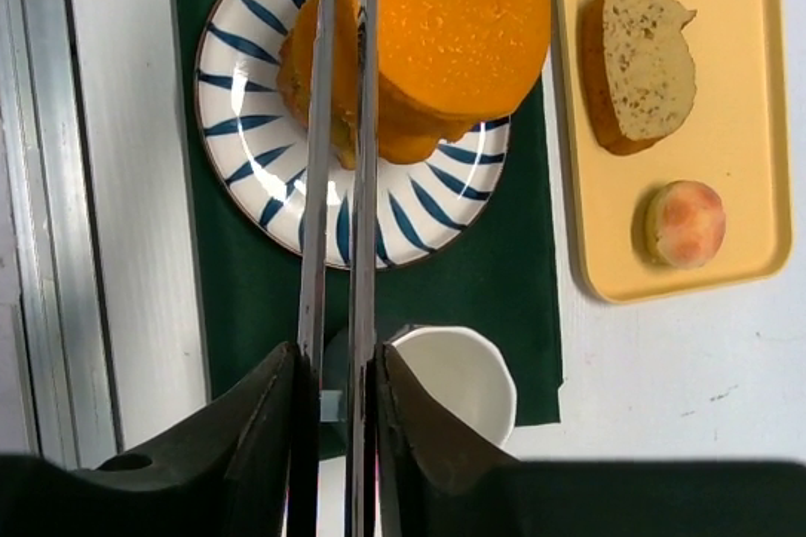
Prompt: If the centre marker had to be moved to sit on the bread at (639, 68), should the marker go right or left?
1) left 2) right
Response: 2

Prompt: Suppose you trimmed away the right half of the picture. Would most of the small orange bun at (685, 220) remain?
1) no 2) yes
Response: 1

